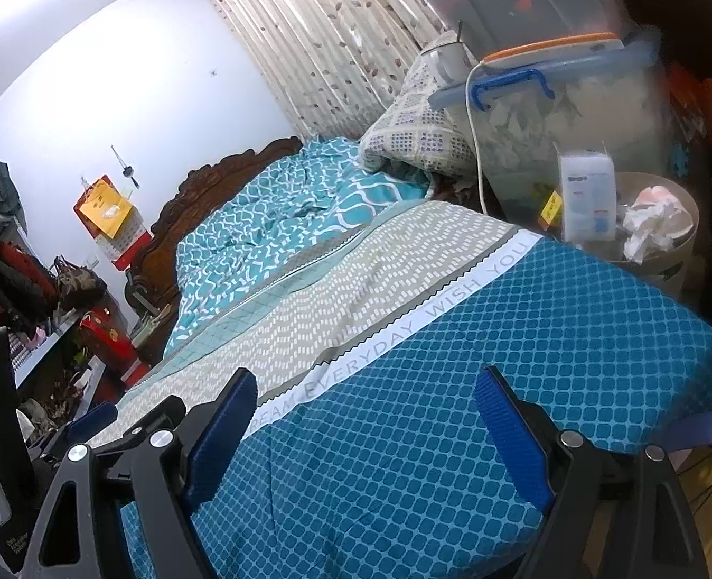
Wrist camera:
Operator: Give me the direct distance from the white carton at 589,197 to the spot at pixel 467,328. (Unit: meters) Leave out the unit.
Robot: 0.19
Operator: Give me the direct distance from the spot at pixel 139,98 to the spot at pixel 273,45. (Unit: meters) Leave out the unit.
Robot: 1.12
Operator: Give me the direct distance from the spot at pixel 556,57 to the spot at pixel 299,277. (Unit: meters) Leave out the unit.
Robot: 0.65
Operator: Give me the direct distance from the spot at pixel 353,133 to the spot at pixel 256,191. (Unit: meters) Leave out the unit.
Robot: 0.77
Operator: the depth at the white carton at 589,197? (Unit: meters) Leave out the unit.
Robot: 0.26
Operator: Tell me how far into the scene the spot at pixel 299,277 sits, measured from the camera. (Unit: meters) Leave out the unit.
Robot: 0.70
Operator: What's the range from the camera to the spot at pixel 353,133? (Unit: meters) Leave out the unit.
Robot: 1.98
